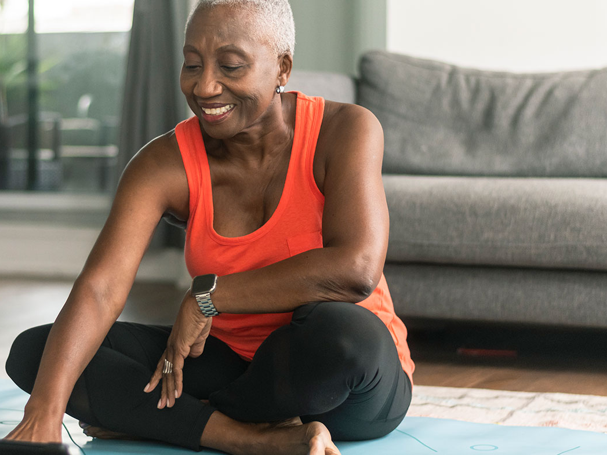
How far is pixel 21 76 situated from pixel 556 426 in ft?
11.8

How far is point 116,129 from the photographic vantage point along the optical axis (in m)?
4.49

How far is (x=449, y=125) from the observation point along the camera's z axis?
2.96m

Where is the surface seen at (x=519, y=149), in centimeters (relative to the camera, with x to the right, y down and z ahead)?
(63, -23, 286)

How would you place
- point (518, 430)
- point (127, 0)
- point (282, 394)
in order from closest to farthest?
point (282, 394)
point (518, 430)
point (127, 0)

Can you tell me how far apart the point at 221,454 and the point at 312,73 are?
1.55 meters

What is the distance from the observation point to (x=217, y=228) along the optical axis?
4.87ft

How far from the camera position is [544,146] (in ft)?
9.30

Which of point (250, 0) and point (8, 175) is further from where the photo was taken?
point (8, 175)

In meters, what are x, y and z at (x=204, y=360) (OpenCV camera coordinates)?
(-0.16, 0.21, 1.51)

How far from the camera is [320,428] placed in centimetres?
131

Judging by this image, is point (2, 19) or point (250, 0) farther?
point (2, 19)

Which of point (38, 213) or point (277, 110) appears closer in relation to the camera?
point (277, 110)

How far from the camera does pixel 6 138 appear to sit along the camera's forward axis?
4.64 meters

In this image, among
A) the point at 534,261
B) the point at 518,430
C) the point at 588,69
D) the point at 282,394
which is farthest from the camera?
the point at 588,69

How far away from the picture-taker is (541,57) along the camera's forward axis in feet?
11.4

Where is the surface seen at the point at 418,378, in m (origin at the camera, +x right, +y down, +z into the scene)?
(0.26, 0.34, 2.16)

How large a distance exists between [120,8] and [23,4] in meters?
0.53

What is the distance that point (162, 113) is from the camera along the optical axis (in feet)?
13.3

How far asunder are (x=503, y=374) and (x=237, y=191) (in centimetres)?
99

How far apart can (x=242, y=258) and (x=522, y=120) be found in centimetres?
166

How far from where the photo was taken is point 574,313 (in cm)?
227

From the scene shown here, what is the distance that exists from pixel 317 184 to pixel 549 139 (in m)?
1.52
